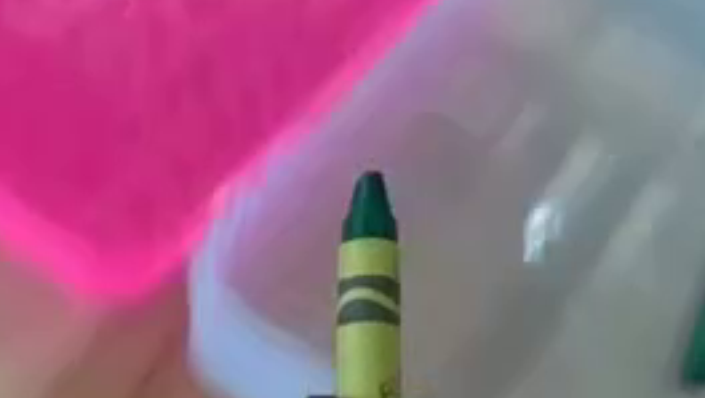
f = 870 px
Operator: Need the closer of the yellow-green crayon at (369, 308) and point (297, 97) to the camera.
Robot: The yellow-green crayon at (369, 308)
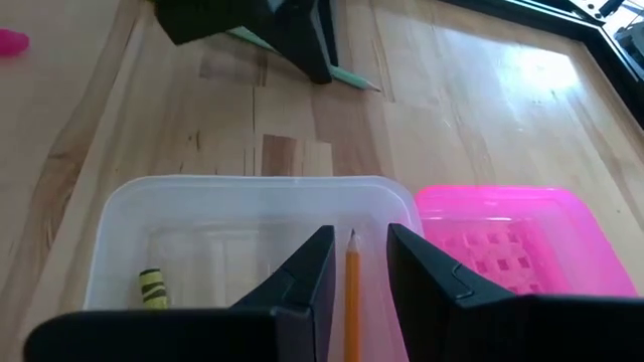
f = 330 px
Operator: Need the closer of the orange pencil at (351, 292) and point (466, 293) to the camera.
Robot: Point (466, 293)
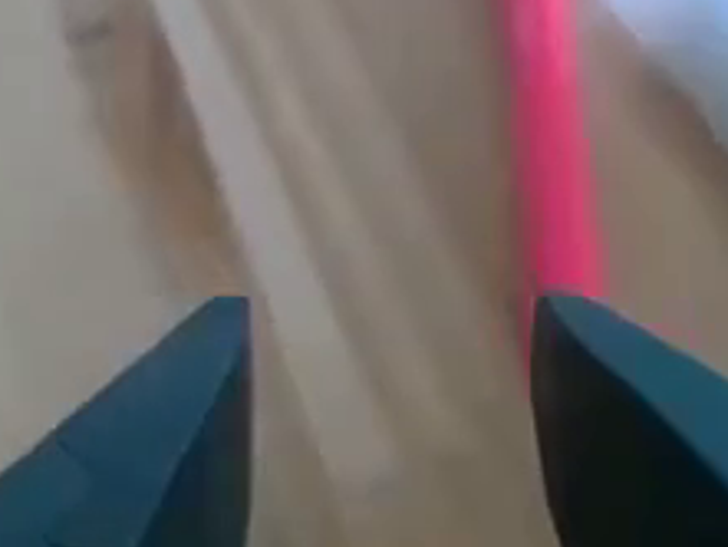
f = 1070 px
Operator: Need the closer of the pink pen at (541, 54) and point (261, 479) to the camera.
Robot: Point (261, 479)
